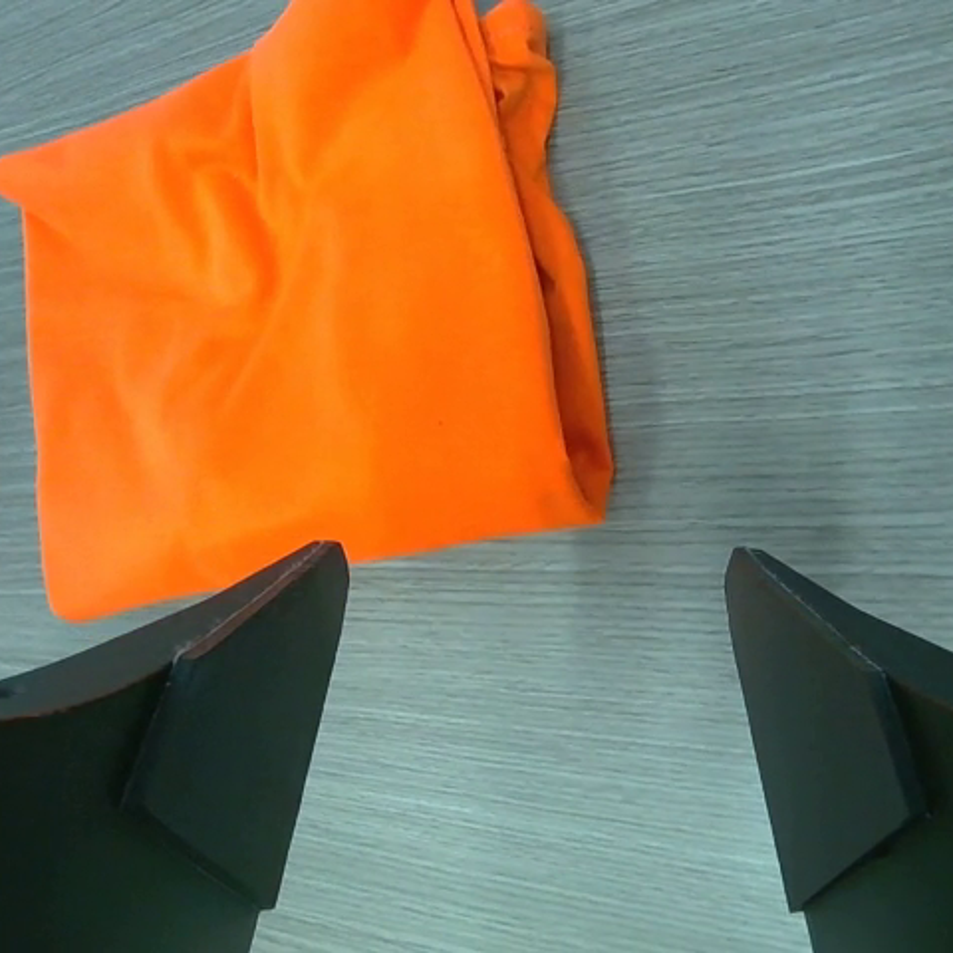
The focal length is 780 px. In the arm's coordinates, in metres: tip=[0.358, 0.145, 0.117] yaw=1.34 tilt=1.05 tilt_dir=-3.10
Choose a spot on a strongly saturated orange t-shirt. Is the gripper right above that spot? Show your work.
Strongly saturated orange t-shirt: pixel (310, 312)
Where the gripper would land: (672, 568)
Gap right in the image ~ -0.116 m
Gap up in the image ~ 0.086 m
Image right, in the arm's axes = (cos(yaw), sin(yaw)) = (cos(1.34), sin(1.34)) = (0.229, 0.973)
Image up, in the arm's axes = (-sin(yaw), cos(yaw)) = (-0.973, 0.229)
Move = gap right * image right + gap up * image up = -0.116 * (0.229, 0.973) + 0.086 * (-0.973, 0.229) = (-0.110, -0.093) m
Goal = tip + move = (0.358, 0.145) + (-0.110, -0.093) = (0.248, 0.052) m
Length of the move = sqrt((-0.110)**2 + (-0.093)**2) = 0.144 m
Lined up (within 0.02 m)? 0.144 >= 0.02, so no
